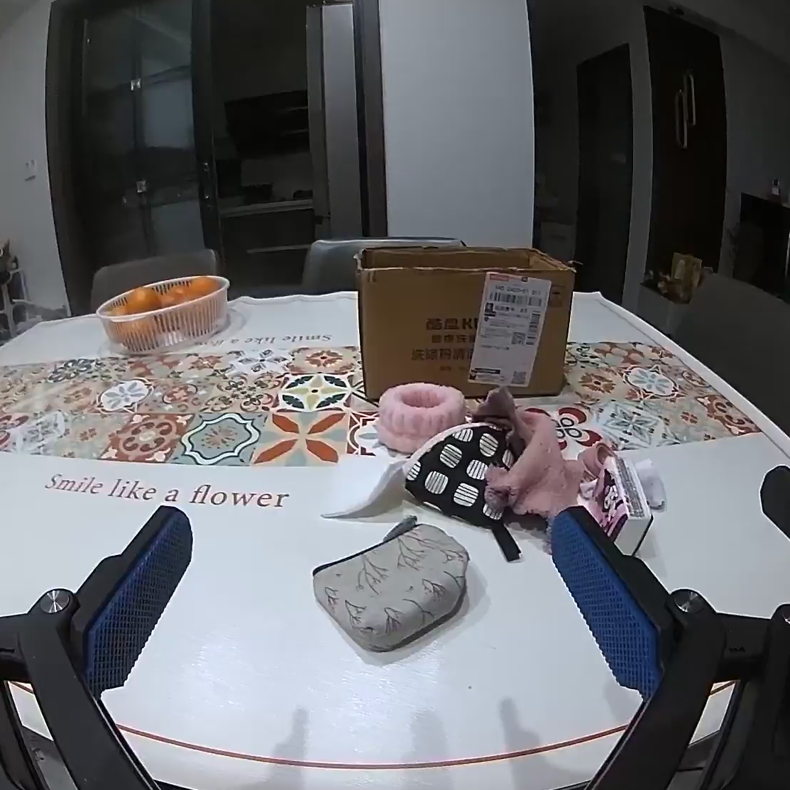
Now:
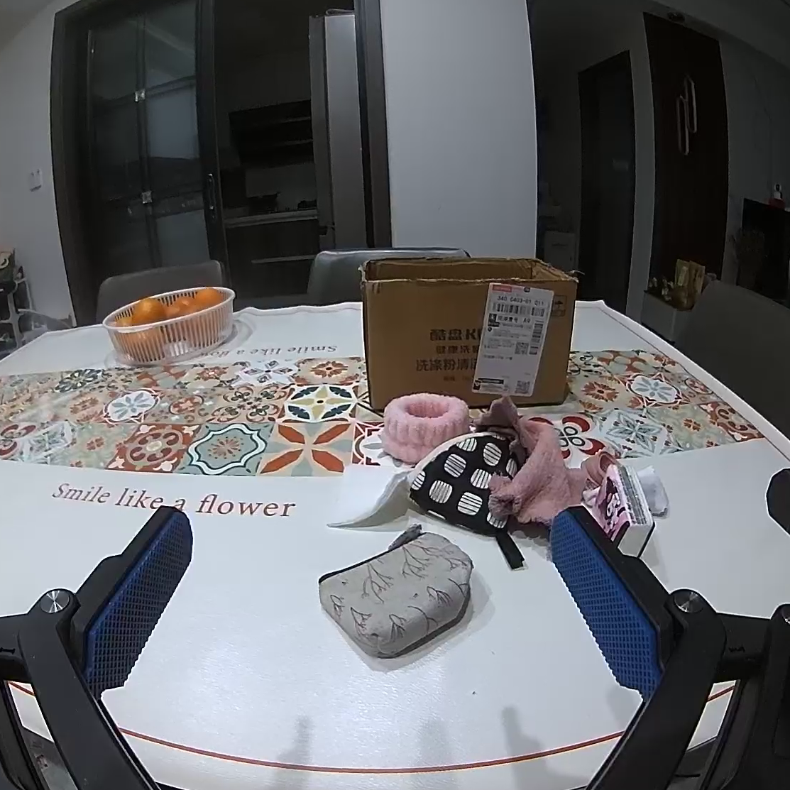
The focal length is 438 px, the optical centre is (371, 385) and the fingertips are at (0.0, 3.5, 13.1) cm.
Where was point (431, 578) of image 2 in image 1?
[426, 570]
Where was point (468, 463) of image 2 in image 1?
[463, 454]
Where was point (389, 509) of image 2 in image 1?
[384, 500]
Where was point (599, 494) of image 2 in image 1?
[596, 486]
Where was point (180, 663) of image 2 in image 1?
[176, 658]
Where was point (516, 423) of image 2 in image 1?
[512, 413]
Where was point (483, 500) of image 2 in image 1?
[479, 491]
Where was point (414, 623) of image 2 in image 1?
[409, 616]
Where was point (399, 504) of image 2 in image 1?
[394, 495]
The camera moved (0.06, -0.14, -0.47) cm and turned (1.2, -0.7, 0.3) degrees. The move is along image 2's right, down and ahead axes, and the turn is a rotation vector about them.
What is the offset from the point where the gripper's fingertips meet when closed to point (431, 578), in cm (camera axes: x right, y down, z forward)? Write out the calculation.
In image 1: (426, 570)
Lens distortion: small
With the camera's turn undone = (426, 570) rotated by (-1.2, 0.7, -0.3) degrees = (433, 581)
Parallax in y = 581 − 578 = 3 px, too small to triangulate
Estimated depth ≈ 24.8 cm
Right of the camera ≈ 3.7 cm
Down from the camera ≈ 11.8 cm
From the fingertips = (right, down, depth) − fingertips = (3.7, 11.8, 24.8) − (0.0, 3.5, 13.1) = (3.7, 8.3, 11.7) cm
Between the fingers? no
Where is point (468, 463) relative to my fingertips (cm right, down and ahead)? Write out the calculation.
In image 1: (463, 454)
Lens distortion: small
With the camera's turn undone = (463, 454) rotated by (-1.2, 0.7, -0.3) degrees = (469, 463)
Parallax in x = 469 − 468 = 1 px, too small to triangulate
Estimated depth ≈ 33.7 cm
Right of the camera ≈ 7.7 cm
Down from the camera ≈ 6.2 cm
From the fingertips = (right, down, depth) − fingertips = (7.7, 6.2, 33.7) − (0.0, 3.5, 13.1) = (7.7, 2.7, 20.6) cm
Between the fingers? no
